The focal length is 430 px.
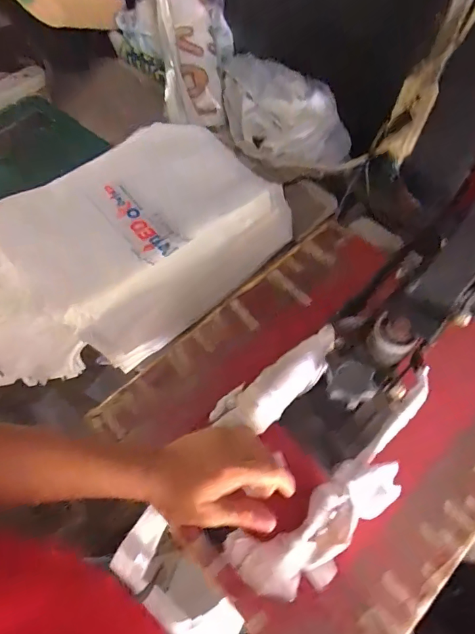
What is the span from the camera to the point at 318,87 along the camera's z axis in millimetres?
888

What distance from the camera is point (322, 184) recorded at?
91.1cm

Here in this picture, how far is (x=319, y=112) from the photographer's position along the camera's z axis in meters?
0.899

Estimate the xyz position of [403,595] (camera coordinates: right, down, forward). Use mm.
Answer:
(169, 282, 439)

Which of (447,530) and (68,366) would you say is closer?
(447,530)

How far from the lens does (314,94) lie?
0.889 metres

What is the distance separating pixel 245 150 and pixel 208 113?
4.57 inches

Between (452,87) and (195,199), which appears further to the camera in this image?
(195,199)

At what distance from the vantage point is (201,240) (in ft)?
2.499

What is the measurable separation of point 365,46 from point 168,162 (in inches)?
21.22

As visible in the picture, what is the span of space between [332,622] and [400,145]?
2.604ft

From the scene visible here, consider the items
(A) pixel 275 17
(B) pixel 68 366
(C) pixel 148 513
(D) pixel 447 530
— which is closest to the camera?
(D) pixel 447 530

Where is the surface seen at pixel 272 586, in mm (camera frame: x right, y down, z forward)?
(34, 261, 419)

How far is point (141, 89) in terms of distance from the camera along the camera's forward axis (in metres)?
1.102

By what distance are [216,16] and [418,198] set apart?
25.21 inches

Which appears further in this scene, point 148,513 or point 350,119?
point 350,119

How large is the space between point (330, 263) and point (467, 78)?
1.468 feet

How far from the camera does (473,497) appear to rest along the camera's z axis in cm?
48.0

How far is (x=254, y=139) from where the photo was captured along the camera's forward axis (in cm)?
96.0

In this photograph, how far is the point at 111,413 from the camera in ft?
1.739

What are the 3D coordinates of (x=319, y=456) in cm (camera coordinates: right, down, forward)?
(9.4, 16.0, 49.5)

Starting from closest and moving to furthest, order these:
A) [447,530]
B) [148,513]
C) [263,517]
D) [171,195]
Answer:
[263,517]
[447,530]
[148,513]
[171,195]

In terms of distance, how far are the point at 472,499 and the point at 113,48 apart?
130.6cm
